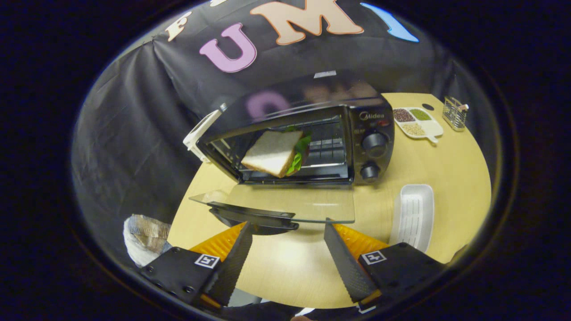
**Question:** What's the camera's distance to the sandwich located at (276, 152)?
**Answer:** 261 millimeters.

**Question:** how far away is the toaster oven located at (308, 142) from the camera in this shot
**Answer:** 275 millimeters.

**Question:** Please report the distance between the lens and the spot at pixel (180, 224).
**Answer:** 413 millimeters.

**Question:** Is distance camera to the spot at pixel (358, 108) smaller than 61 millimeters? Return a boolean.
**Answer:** False

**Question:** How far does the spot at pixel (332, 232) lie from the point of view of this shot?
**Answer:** 116 millimeters.

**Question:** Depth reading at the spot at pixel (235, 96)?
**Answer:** 646 millimeters.

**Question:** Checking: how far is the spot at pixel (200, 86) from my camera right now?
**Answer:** 574 millimeters.

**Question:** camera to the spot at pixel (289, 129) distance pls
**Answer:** 299 millimeters.

